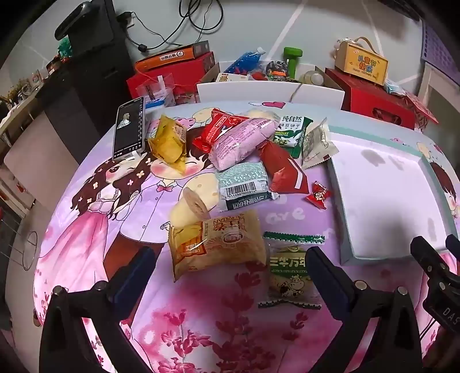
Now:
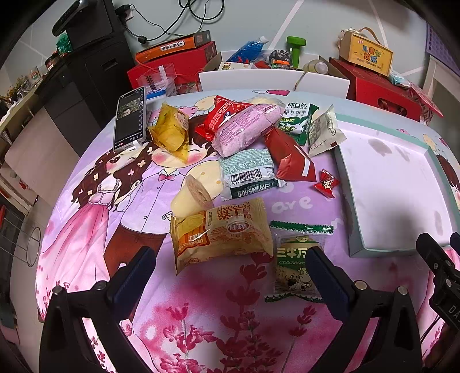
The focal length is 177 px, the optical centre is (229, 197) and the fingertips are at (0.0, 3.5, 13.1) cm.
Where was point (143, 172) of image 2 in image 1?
[142, 182]
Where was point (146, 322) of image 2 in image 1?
[145, 327]
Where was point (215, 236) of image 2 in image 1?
[211, 246]
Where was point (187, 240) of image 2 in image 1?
[185, 250]
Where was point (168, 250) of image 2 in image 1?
[166, 259]
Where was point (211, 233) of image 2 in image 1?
[207, 243]
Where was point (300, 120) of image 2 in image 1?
[294, 133]
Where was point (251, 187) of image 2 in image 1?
[246, 200]
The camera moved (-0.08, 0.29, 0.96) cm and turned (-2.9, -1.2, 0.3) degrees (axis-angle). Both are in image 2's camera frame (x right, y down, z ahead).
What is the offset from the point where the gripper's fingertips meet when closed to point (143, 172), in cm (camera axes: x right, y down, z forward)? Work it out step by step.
Match in image 1: (142, 182)
Lens distortion: small
Corrected for the turn = (142, 182) rotated by (2.9, 1.2, -0.3) degrees = (146, 174)
Parallax in x = 146 − 143 = 3 px, too small to triangulate
Depth by eye ≈ 24.2 cm
Right of the camera ≈ -12.9 cm
Down from the camera ≈ -3.8 cm
From the fingertips = (right, down, depth) − fingertips = (-12.9, -3.8, 24.2) − (0.0, 3.5, 13.1) = (-12.9, -7.3, 11.1) cm
Between the fingers? no
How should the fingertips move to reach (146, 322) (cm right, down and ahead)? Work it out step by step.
Match in image 1: (145, 327)
Lens distortion: too large to triangulate
Depth by eye ≈ 13.6 cm
Right of the camera ≈ -8.6 cm
Down from the camera ≈ 13.1 cm
From the fingertips = (right, down, depth) − fingertips = (-8.6, 13.1, 13.6) − (0.0, 3.5, 13.1) = (-8.6, 9.6, 0.5) cm
Between the fingers? no
